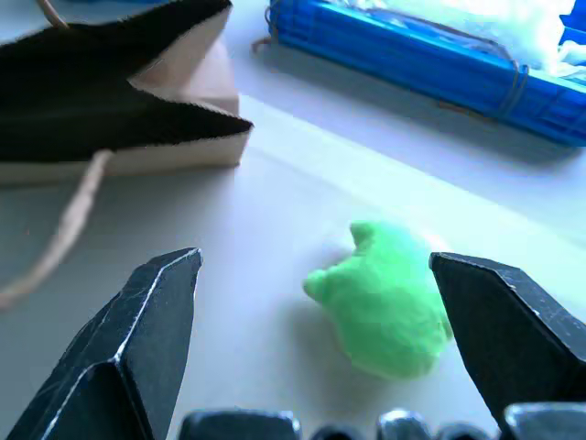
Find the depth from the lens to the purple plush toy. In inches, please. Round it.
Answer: I can't see the purple plush toy here.
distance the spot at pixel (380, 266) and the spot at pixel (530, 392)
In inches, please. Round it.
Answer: 4 inches
